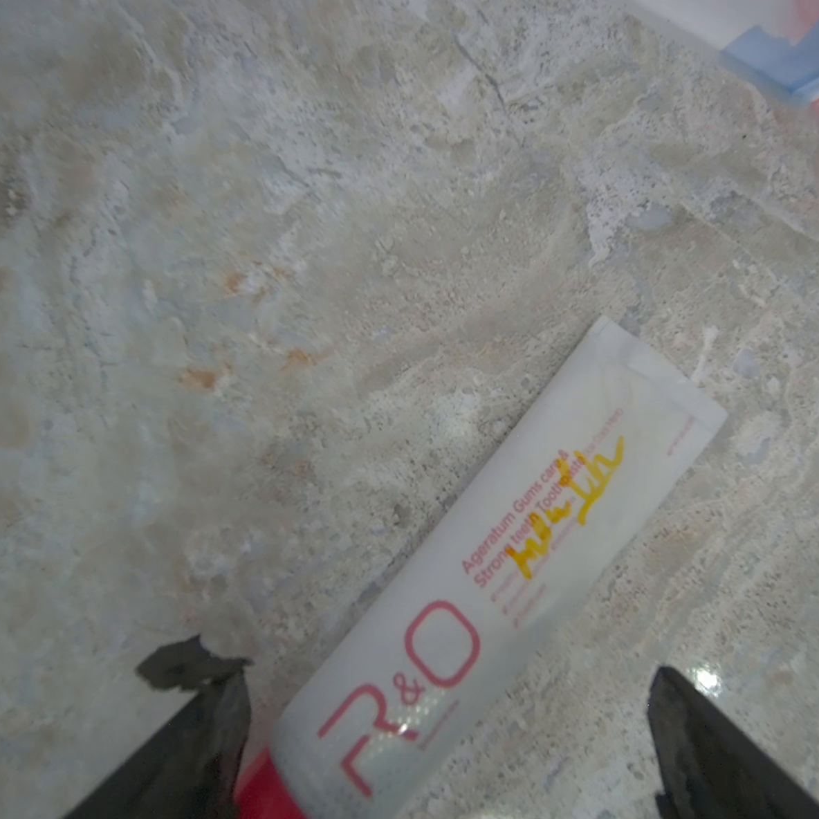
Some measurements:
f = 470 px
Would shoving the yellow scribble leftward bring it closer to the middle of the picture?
yes

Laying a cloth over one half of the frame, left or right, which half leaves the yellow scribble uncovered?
left

